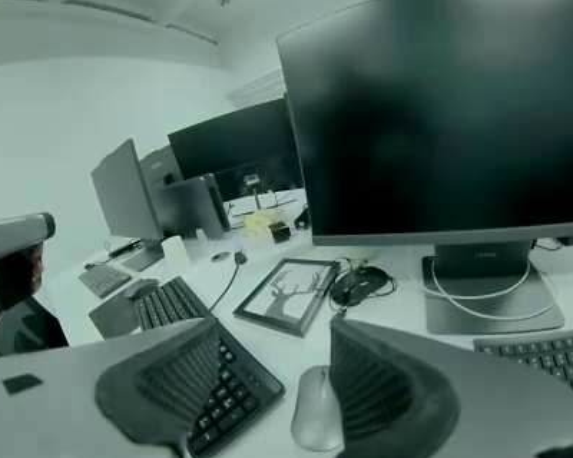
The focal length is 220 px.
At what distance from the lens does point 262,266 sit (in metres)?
0.539

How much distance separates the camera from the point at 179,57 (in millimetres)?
2244

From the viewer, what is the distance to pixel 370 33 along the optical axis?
194 millimetres

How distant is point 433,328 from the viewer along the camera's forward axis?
0.262m

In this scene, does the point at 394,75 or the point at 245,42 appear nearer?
the point at 394,75

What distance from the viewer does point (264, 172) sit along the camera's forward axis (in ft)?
2.932

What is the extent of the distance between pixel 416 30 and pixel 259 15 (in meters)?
3.877

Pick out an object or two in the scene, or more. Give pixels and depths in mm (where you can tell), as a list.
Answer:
- mouse (317, 407)
- keyboard (235, 392): 239 mm

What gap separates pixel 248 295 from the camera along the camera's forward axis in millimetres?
455

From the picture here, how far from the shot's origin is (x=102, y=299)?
55.1 cm

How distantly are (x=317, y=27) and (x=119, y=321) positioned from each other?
2.342ft

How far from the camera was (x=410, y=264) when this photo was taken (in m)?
0.407

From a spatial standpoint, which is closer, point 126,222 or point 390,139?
point 390,139

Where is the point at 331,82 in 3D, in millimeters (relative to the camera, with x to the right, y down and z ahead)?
(60, -188, 239)

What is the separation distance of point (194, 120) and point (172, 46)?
1185mm

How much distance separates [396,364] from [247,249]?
0.532 m

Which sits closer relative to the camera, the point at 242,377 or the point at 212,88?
the point at 242,377

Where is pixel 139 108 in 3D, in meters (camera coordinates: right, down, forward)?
(-1.582, -1.279, 1.817)
